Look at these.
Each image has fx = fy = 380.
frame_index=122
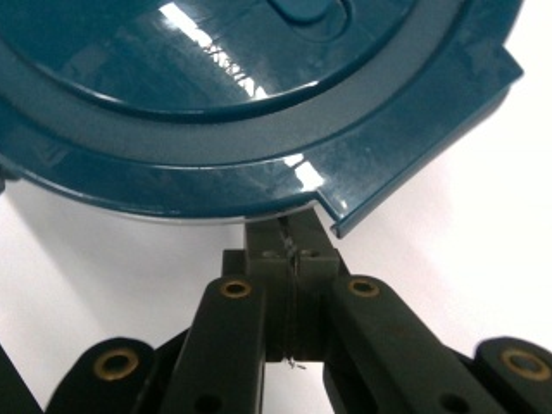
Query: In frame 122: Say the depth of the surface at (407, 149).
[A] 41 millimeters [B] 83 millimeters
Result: B
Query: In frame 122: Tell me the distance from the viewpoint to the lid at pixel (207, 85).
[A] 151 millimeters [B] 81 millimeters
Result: B
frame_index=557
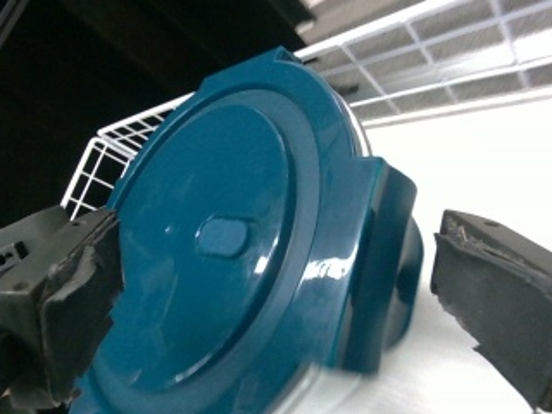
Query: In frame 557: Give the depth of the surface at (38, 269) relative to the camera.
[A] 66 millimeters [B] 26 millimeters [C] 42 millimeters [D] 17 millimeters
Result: A
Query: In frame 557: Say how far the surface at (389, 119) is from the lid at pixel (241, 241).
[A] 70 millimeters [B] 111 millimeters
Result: B
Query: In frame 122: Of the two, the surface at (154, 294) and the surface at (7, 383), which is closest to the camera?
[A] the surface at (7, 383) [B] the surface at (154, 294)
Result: B
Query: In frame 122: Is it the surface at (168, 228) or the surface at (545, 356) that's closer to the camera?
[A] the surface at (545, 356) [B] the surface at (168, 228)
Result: A
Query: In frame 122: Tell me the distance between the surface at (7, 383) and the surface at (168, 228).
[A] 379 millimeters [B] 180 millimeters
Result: B
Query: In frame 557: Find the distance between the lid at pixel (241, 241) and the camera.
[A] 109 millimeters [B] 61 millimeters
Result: A
